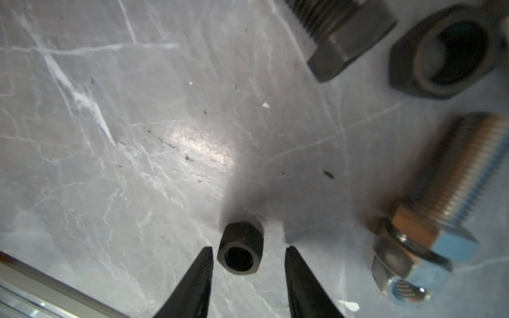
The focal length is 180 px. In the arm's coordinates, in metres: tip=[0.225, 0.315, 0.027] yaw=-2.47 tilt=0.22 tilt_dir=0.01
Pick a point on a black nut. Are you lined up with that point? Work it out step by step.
Black nut: pixel (241, 246)
Going straight down, the gripper lands at: (247, 256)
Error right in the picture ≈ -0.004 m
Error up in the picture ≈ 0.007 m
Picture right, in the arm's axes = (cos(yaw), sin(yaw)) = (cos(-2.47), sin(-2.47)) = (-0.783, -0.622)
Picture up, in the arm's axes = (-sin(yaw), cos(yaw)) = (0.622, -0.783)
Move = error right * picture right + error up * picture up = -0.004 * (-0.783, -0.622) + 0.007 * (0.622, -0.783) = (0.007, -0.003) m
Target = tip + move = (0.225, 0.315) + (0.007, -0.003) = (0.232, 0.312) m
Length of the move = sqrt(0.007^2 + (-0.003)^2) = 0.008 m
Lined up (within 0.02 m)? 0.008 < 0.02, so yes
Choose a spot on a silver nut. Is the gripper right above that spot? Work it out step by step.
Silver nut: pixel (421, 267)
Going straight down, the gripper lands at: (247, 256)
Error right in the picture ≈ 0.070 m
Error up in the picture ≈ 0.017 m (measured parallel to the ground, though from here the point appears below the landing spot)
Picture right, in the arm's axes = (cos(yaw), sin(yaw)) = (cos(-2.47), sin(-2.47)) = (-0.783, -0.622)
Picture up, in the arm's axes = (-sin(yaw), cos(yaw)) = (0.622, -0.783)
Move = error right * picture right + error up * picture up = 0.070 * (-0.783, -0.622) + 0.017 * (0.622, -0.783) = (-0.044, -0.057) m
Target = tip + move = (0.225, 0.315) + (-0.044, -0.057) = (0.181, 0.258) m
Length of the move = sqrt((-0.044)^2 + (-0.057)^2) = 0.072 m
Lined up (within 0.02 m)? 0.072 >= 0.02, so no
